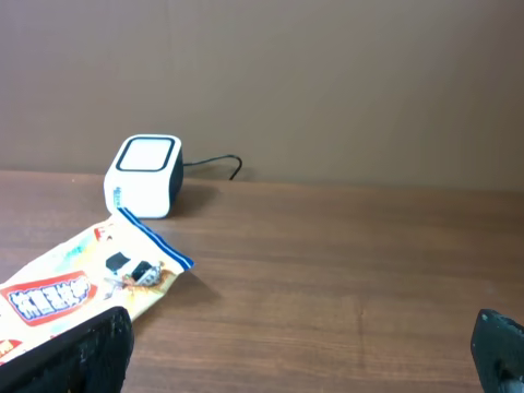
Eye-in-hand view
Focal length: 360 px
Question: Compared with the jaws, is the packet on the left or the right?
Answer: left

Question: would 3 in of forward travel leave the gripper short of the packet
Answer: yes

